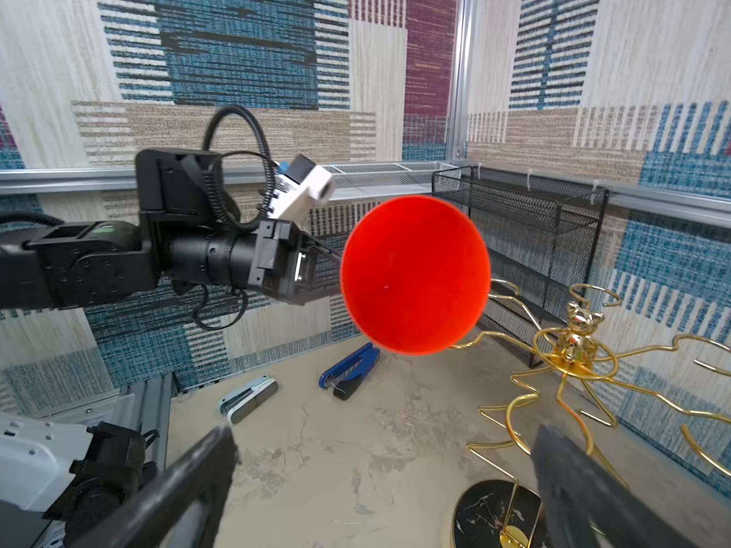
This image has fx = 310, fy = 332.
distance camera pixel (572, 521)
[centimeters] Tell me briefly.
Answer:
About 7.8 cm.
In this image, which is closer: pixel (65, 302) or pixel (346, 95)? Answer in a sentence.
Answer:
The closer one is pixel (65, 302).
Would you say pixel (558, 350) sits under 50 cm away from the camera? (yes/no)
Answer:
yes
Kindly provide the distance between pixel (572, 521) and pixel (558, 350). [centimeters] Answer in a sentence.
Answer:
My estimate is 22.8 cm.
